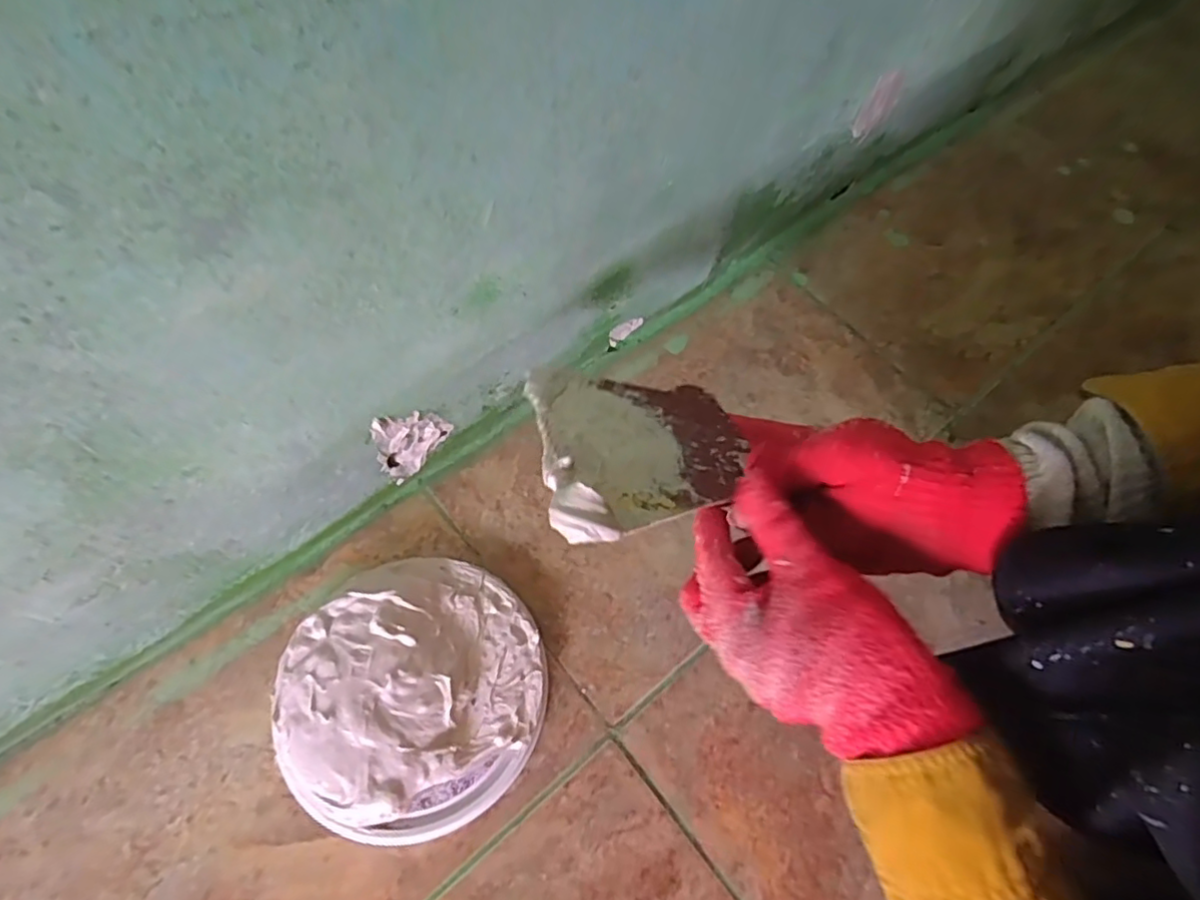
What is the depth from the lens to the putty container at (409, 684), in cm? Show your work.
Edge pixels: (411, 557), (411, 844)
True size parallel to the image plane ≈ 19.1 cm
Apparent size = 844 - 557 = 287 px
Focal length ≈ 630 px
Depth = focal length * true size / apparent size = 630 * 19.1 / 287 = 41.9 cm
